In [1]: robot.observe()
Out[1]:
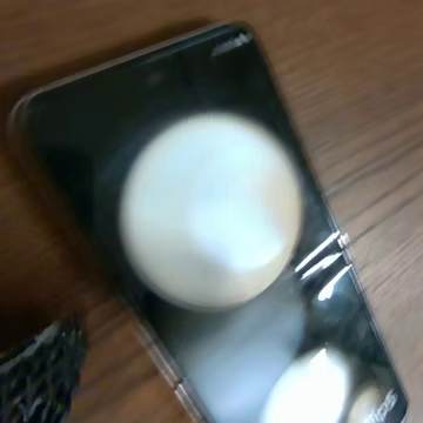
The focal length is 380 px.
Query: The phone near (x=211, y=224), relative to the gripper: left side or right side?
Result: Left
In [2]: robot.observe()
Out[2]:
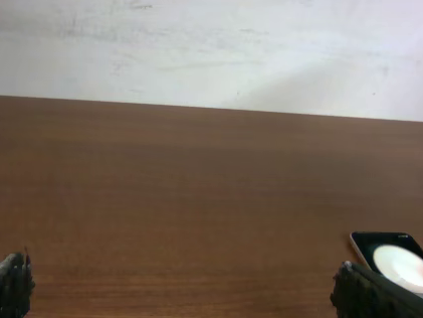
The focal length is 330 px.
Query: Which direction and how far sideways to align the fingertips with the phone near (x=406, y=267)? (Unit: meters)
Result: 0.214 metres right
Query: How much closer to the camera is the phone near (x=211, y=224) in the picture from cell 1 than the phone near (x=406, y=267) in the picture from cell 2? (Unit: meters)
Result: 0.207 metres
